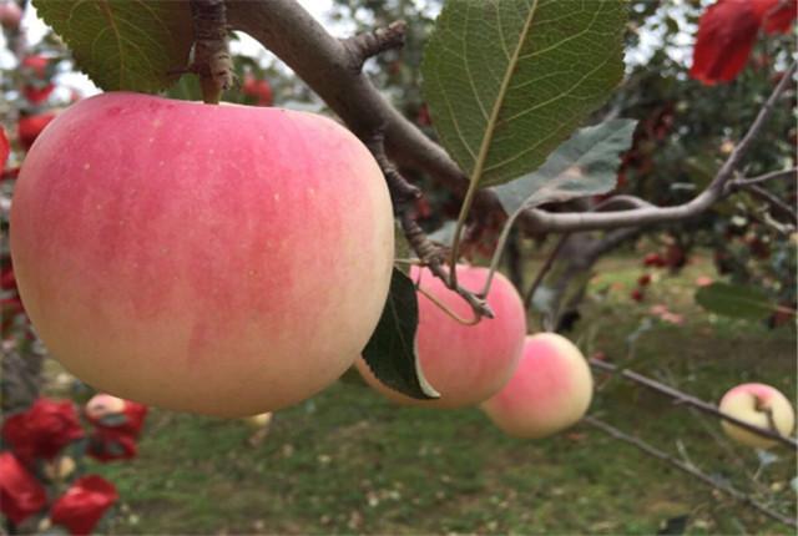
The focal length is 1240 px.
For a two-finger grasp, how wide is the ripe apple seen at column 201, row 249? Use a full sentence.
Edge to edge, the ripe apple seen at column 201, row 249 spans 85 millimeters.
